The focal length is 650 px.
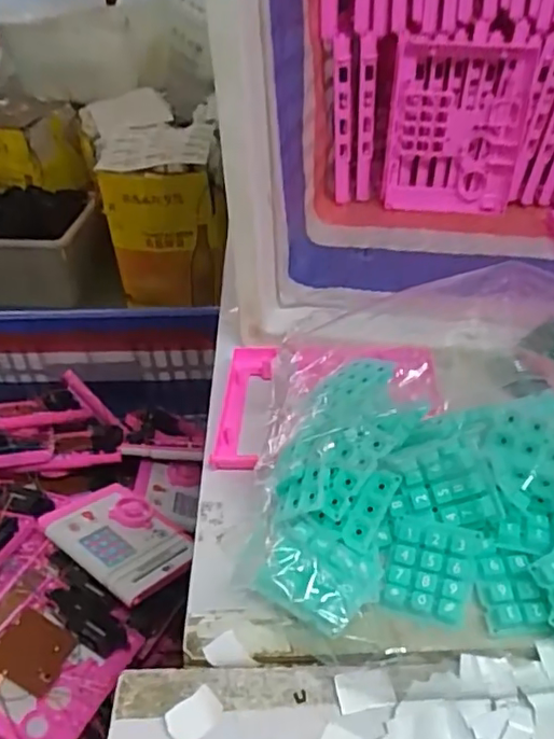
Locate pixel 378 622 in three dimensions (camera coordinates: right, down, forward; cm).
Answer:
(5.6, 14.0, 34.5)

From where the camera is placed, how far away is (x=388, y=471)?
0.371m

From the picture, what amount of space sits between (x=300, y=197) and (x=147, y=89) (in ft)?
5.042

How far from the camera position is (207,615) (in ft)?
1.164

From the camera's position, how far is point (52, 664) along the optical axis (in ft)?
2.156

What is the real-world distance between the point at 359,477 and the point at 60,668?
0.469 m

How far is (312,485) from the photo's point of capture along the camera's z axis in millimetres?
369

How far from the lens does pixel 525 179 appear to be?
71.8cm

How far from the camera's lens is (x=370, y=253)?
66.4 cm

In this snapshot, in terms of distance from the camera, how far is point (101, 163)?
64.79 inches

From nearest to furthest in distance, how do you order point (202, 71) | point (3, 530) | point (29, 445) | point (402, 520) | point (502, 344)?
point (402, 520)
point (502, 344)
point (3, 530)
point (29, 445)
point (202, 71)

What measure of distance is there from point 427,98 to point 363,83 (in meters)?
0.066

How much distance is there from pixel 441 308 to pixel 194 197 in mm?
1190

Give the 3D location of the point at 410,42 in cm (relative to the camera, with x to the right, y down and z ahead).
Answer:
(12.9, -31.2, 65.8)

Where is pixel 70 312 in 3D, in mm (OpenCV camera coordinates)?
(-348, -92, 1117)

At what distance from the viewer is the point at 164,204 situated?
64.93 inches

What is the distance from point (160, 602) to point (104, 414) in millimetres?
408

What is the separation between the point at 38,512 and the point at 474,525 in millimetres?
613

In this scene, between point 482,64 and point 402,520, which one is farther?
point 482,64

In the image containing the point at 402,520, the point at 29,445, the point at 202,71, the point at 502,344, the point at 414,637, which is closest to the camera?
the point at 414,637

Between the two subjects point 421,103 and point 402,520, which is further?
point 421,103

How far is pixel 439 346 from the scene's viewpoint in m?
0.522

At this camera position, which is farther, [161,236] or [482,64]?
[161,236]
